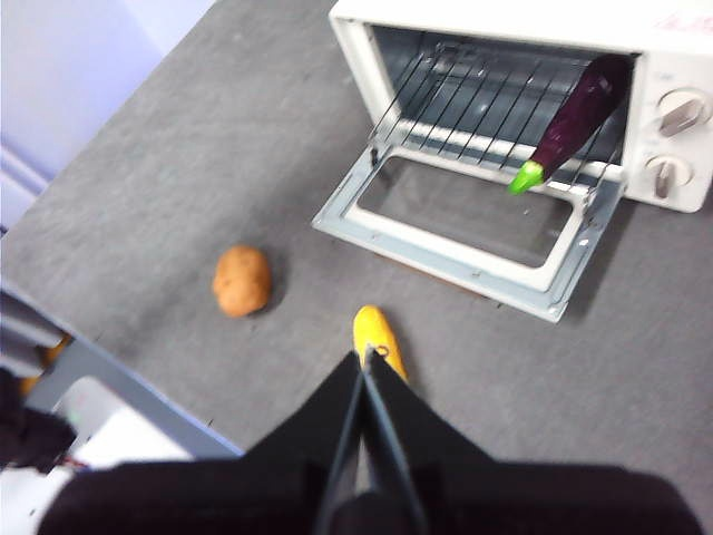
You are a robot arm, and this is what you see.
Input: Imagine showing someone this image flipped left-to-right; which object would they see farther right, the potato at pixel (x=241, y=281) or the bright green stem cap at pixel (x=528, y=177)?
Output: the potato
Input: For a viewer looking at a mirror reflection of this photo, which item sits on the right-hand side, the bright green stem cap at pixel (x=528, y=177) or the potato at pixel (x=241, y=281)?
Output: the potato
Input: After spinning the image half a turn, is the eggplant at pixel (x=599, y=89) on the right-hand side?
Output: no
